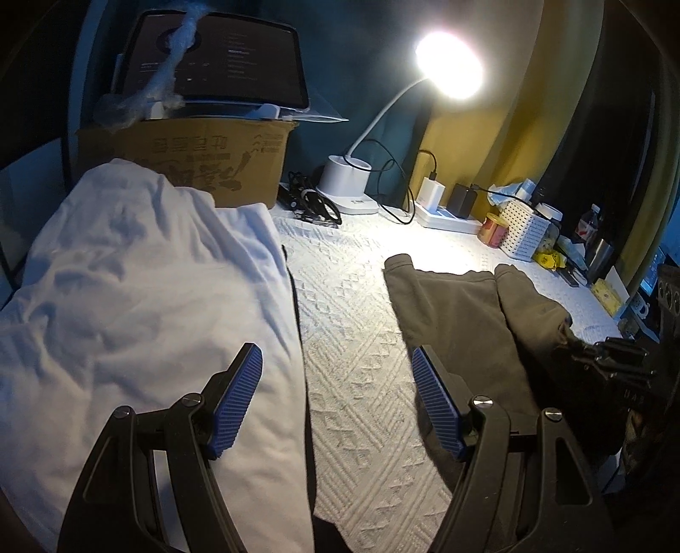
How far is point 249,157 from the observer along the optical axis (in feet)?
0.914

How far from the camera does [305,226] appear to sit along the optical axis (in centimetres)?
32.5

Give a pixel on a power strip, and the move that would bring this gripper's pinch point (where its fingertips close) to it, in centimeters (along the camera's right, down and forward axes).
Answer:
(443,214), offset (21.8, -17.3, 36.5)

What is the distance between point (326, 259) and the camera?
0.982 feet

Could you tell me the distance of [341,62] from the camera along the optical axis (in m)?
0.305

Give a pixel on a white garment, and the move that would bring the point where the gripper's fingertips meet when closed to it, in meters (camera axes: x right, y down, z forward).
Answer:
(140, 277), offset (-0.136, -0.038, 0.013)

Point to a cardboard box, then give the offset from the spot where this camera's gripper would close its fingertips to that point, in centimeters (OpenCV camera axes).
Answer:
(191, 157), offset (-16.0, -17.1, 10.0)

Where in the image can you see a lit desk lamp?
(450,64)

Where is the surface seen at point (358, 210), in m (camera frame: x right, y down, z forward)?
(0.035, -0.118, 0.426)

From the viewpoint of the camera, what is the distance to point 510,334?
0.235 metres

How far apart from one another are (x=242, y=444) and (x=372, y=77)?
48.2cm

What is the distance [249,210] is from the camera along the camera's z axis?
0.807 ft

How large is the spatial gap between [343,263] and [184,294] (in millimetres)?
183

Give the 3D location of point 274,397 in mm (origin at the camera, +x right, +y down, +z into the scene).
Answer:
(-38, 70, 143)

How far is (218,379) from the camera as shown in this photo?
84 mm

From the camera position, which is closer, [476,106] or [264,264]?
[264,264]

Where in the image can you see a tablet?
(212, 59)

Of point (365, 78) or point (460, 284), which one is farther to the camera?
point (365, 78)

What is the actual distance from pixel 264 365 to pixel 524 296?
301mm

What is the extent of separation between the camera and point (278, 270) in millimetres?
230

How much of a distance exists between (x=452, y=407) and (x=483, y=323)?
0.689ft

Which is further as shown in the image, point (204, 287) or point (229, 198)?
point (229, 198)
